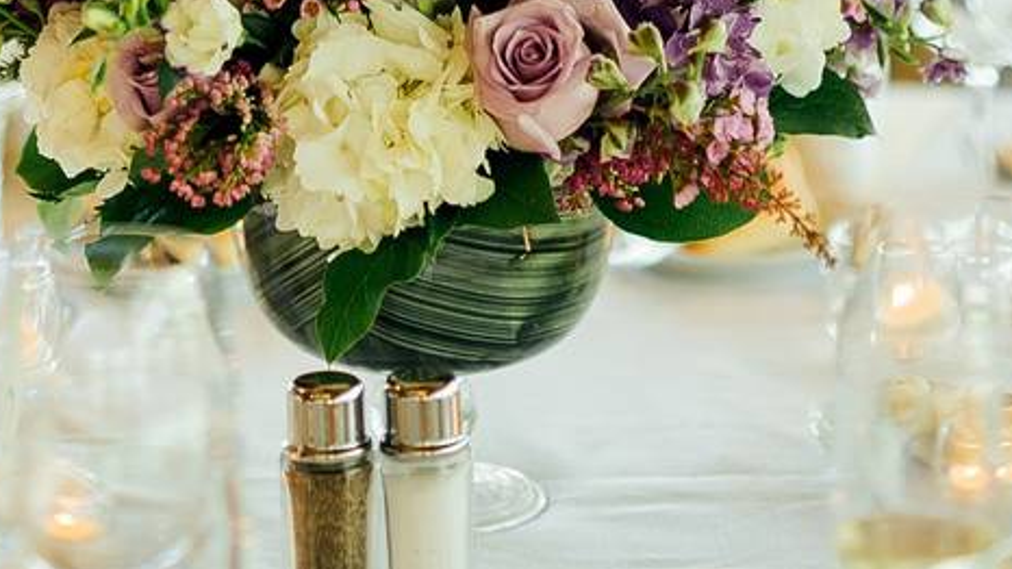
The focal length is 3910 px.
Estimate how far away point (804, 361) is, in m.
1.82
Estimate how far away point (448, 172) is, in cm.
149.6
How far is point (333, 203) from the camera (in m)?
1.50
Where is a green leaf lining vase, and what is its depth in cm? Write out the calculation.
Pixel: (448, 292)
Edge pixels: (257, 296), (600, 287)
Apparent span = √((600 − 257)² + (296 − 287)²) = 343 px
Actual span ≈ 14.0 cm
Distance = focal length × actual span / apparent span = 3910 × 14.0 / 343 = 159.6 cm
